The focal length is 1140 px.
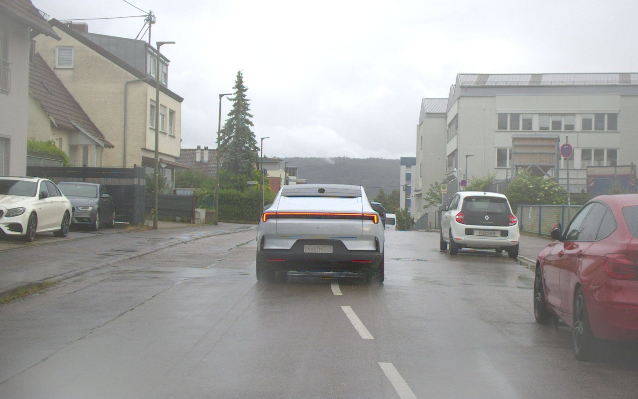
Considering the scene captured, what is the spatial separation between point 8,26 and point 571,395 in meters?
27.4

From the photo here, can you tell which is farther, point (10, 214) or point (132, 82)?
point (132, 82)

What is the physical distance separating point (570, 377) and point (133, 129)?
46759mm

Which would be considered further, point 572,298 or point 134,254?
point 134,254

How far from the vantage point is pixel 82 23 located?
2267 inches

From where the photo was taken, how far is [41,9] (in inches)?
1343

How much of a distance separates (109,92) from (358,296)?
41.2m

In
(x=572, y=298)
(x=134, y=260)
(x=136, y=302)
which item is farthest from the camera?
(x=134, y=260)

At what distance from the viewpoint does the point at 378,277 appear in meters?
16.7

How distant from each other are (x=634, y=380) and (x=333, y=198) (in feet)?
27.4

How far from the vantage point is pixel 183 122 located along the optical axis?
63.1 m

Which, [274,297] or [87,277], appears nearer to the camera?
[274,297]

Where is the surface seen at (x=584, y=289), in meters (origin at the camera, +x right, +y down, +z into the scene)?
(2.43, 0.85, 10.34)

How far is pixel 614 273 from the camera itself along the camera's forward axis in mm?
9392

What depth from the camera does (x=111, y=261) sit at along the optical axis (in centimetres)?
2099

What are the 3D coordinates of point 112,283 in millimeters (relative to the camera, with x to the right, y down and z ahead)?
(-3066, 1313, 17041)

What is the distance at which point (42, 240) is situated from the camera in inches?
989

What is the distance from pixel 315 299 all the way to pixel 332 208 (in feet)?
4.39

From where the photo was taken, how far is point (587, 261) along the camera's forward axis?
9.28 metres

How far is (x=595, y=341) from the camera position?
9.52m

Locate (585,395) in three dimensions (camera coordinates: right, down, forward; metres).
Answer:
(2.10, 1.55, 8.89)

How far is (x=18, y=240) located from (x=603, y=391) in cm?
1816

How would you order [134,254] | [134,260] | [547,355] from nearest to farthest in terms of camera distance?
[547,355] < [134,260] < [134,254]
